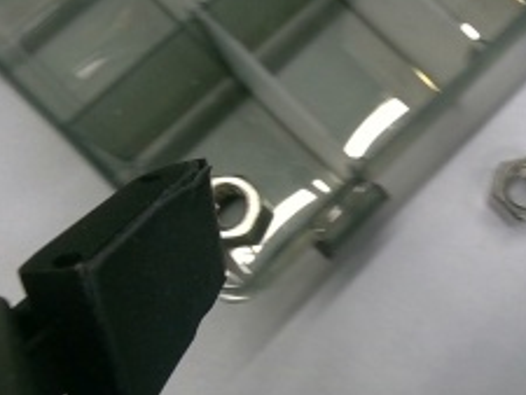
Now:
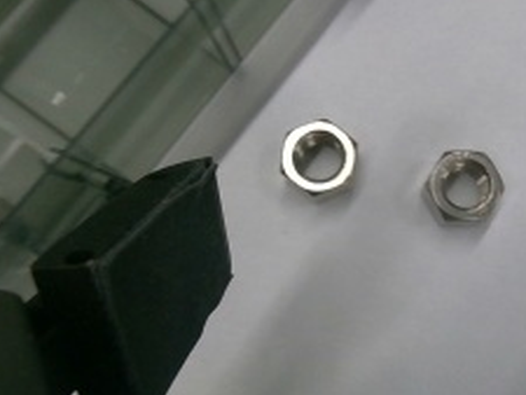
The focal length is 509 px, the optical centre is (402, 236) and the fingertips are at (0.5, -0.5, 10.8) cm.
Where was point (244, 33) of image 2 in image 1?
[475, 77]
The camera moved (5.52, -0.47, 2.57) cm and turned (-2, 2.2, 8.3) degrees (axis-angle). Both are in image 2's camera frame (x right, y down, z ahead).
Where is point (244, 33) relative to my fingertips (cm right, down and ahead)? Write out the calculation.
In image 1: (475, 77)
Lens distortion: small
With the camera's turn undone = (475, 77) rotated by (2, -2.2, -8.3) degrees = (431, 50)
Disparity in x = 431 - 244 = 187 px
Pixels from centre = 431 - 402 = 29 px
Depth = (focal length · move right - pixels from centre · move ahead) / disparity = (509 · 5.52 - 29 · 2.57) / 187 = (2809.68 - 74.53) / 187 = 2735.15 / 187 = 14.6 cm
Right of the camera = (x - centre x) · depth / focal length = (244 - 402) · 14.6 / 509 = -4.5 cm
Down from the camera = (y - centre y) · depth / focal length = (33 - 236) · 14.6 / 509 = -5.8 cm
Offset = (right, down, depth) - fingertips = (-4.5, -5.8, 14.6) - (0.5, -0.5, 10.8) = (-5.0, -5.3, 3.8) cm
Would closing now pinch that exact spot? no
